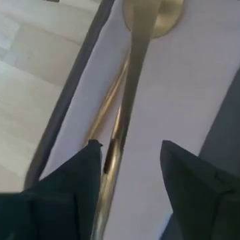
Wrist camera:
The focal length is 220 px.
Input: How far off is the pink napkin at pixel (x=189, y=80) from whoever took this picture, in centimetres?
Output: 18.5 centimetres
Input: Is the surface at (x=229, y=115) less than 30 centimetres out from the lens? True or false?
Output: true
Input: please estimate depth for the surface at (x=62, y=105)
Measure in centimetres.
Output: 19.2 centimetres
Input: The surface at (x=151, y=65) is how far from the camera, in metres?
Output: 0.192 metres
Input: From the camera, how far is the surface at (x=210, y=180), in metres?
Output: 0.068 metres
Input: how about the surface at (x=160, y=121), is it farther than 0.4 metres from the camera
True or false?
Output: false
